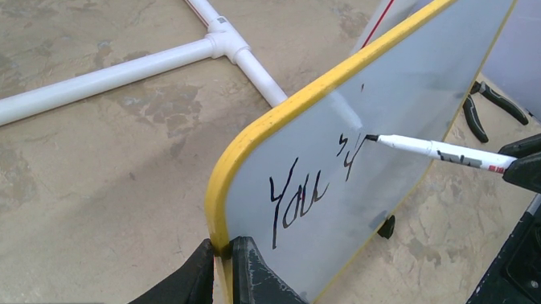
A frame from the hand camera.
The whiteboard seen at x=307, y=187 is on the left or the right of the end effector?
right
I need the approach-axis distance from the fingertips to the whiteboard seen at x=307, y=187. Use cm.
3
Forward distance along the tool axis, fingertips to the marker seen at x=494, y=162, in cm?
5
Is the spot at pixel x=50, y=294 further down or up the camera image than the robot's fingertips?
down
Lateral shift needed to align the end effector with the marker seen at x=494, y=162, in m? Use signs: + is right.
0.14
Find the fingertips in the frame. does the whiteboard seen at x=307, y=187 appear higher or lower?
higher
